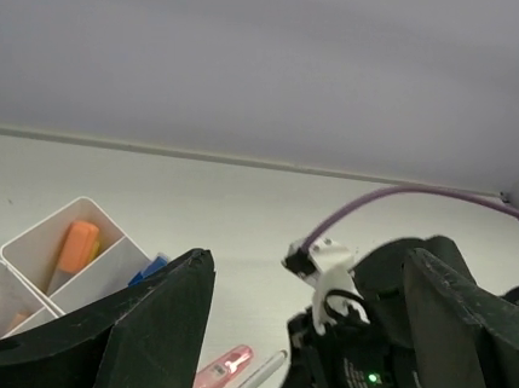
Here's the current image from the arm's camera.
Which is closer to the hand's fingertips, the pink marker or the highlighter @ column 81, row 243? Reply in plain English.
Looking at the pink marker and the highlighter @ column 81, row 243, the one closer to the robot's fingers is the highlighter.
